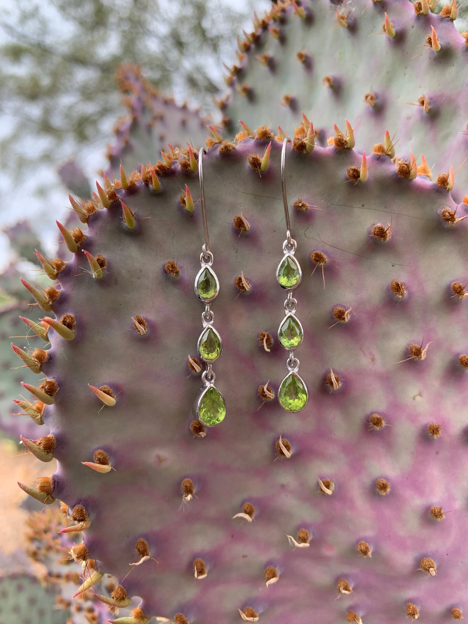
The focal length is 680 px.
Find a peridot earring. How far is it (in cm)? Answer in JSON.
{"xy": [208, 336], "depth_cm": 13.8}
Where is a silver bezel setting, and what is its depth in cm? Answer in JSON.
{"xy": [202, 395], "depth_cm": 13.9}
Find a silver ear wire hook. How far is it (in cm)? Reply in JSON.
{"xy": [202, 192], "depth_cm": 14.1}
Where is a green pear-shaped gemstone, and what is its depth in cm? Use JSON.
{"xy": [293, 393], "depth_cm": 14.1}
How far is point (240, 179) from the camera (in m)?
0.145
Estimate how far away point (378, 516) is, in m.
0.150
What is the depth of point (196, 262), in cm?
14.4
